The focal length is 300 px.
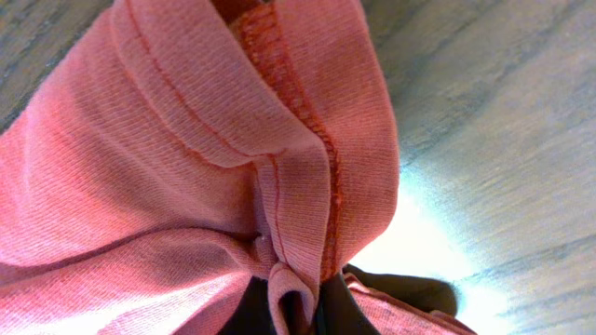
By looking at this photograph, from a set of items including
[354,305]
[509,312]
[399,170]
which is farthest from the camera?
[509,312]

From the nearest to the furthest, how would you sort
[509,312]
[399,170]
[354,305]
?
[354,305] → [399,170] → [509,312]

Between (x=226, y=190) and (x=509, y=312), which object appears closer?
(x=226, y=190)

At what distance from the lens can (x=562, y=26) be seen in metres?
0.069

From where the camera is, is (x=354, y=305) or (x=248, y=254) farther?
(x=248, y=254)

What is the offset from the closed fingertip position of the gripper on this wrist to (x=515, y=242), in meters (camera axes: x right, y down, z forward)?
(0.071, -0.010, 0.001)

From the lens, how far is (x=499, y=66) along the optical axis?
2.85 inches

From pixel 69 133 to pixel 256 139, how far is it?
0.148 feet

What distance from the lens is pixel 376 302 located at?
104mm

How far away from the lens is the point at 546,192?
3.45 inches

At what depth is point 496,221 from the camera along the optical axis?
0.092m

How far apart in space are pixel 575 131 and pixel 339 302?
0.077m

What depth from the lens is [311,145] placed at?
75 mm

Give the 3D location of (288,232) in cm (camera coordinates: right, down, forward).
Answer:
(-0.2, 1.7, 8.0)

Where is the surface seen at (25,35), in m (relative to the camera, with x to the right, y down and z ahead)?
(-0.062, -0.030, 0.069)

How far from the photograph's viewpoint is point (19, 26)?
6.8cm

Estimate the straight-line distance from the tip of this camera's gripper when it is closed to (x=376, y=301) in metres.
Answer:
0.032

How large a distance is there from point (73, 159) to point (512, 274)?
0.137 metres

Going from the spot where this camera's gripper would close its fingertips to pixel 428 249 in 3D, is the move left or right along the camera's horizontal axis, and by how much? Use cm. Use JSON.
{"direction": "right", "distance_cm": 4.3}

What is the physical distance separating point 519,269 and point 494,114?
0.191 ft

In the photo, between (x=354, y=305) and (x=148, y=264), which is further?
(x=148, y=264)

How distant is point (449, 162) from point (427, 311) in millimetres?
60

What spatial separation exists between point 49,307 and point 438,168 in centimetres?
11.8

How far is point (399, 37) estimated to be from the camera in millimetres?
70

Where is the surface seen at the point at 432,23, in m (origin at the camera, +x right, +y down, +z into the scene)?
(0.031, -0.033, 0.068)

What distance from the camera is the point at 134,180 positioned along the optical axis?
7.9cm

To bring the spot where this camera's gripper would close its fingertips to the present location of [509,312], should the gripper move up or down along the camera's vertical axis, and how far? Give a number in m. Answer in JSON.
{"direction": "down", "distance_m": 0.019}
